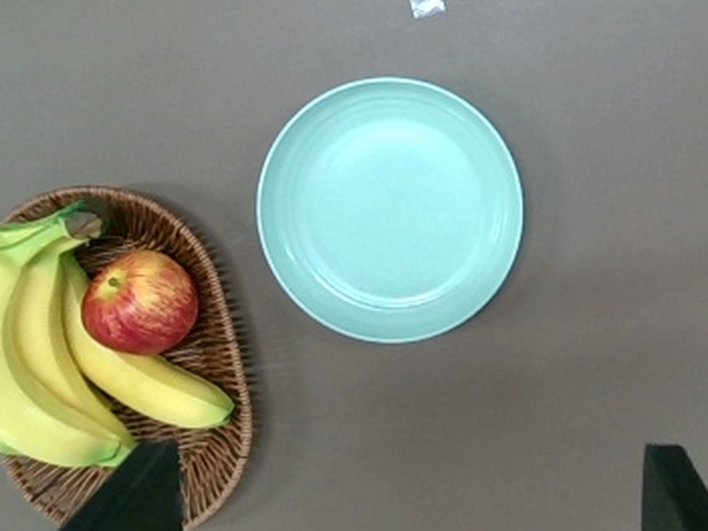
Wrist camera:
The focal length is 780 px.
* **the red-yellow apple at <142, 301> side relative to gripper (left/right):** left
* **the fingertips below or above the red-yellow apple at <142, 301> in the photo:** below
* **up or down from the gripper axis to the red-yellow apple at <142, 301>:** down
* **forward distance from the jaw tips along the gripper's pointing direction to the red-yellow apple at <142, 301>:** 38.2 cm
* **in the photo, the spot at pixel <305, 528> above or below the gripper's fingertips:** below
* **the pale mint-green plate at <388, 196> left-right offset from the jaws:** left 4.8 cm
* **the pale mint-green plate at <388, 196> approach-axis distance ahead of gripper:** 43.6 cm
